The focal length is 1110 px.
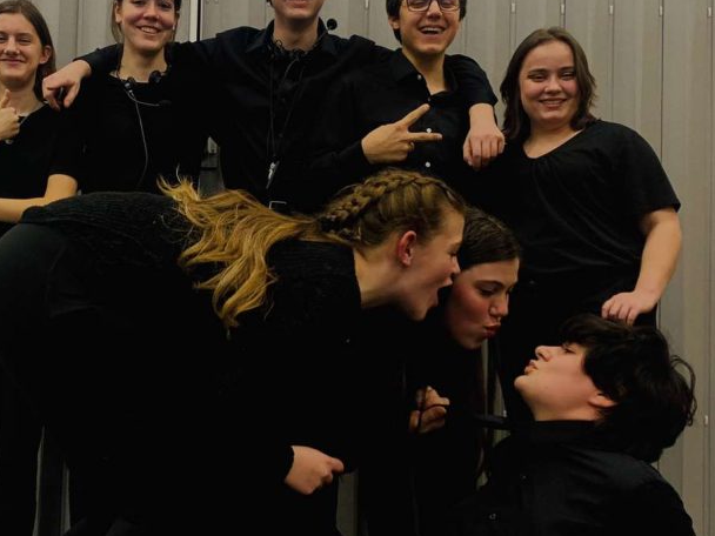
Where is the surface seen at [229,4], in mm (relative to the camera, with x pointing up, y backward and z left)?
(664, -2820, 324)

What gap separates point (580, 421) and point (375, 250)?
13.6 inches

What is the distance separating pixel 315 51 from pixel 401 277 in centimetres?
97

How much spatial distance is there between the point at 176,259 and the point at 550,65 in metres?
1.08

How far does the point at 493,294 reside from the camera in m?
1.79

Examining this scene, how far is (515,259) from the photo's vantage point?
181 centimetres

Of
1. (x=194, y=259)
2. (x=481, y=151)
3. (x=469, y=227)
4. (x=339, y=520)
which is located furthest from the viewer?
(x=339, y=520)

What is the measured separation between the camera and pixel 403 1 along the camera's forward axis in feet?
7.59

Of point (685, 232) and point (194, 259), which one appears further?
point (685, 232)

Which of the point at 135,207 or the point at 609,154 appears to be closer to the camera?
the point at 135,207

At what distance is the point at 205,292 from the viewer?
4.63ft

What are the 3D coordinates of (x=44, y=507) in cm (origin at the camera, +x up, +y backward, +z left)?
(-60, -269, 78)

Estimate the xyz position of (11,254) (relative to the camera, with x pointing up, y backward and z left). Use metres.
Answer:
(0.02, -1.45, 0.46)

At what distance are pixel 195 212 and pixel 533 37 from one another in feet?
3.51

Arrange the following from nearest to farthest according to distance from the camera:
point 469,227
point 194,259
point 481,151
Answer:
point 194,259 < point 469,227 < point 481,151

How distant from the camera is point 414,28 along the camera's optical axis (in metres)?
2.30

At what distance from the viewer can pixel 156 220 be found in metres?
1.46

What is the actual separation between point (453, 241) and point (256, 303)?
0.28 meters

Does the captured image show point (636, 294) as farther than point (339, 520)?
No

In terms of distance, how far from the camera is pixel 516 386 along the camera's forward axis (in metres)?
1.53

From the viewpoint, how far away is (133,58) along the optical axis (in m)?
2.33

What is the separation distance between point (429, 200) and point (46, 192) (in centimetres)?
122

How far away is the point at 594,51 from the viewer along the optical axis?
9.55 feet
